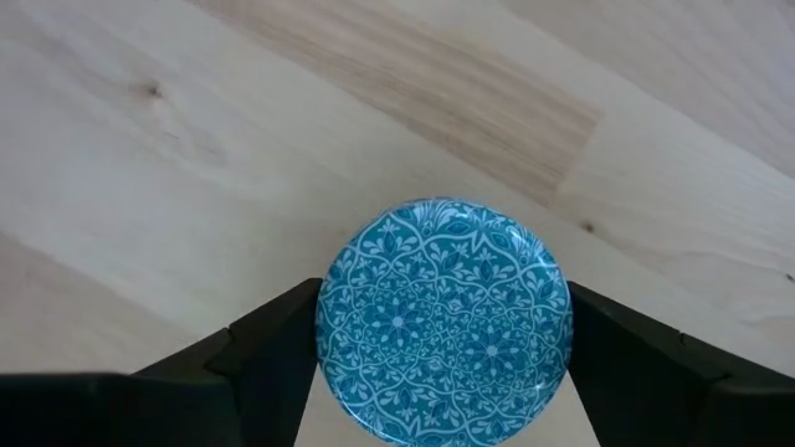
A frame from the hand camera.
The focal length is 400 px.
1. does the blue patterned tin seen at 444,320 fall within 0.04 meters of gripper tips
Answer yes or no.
yes
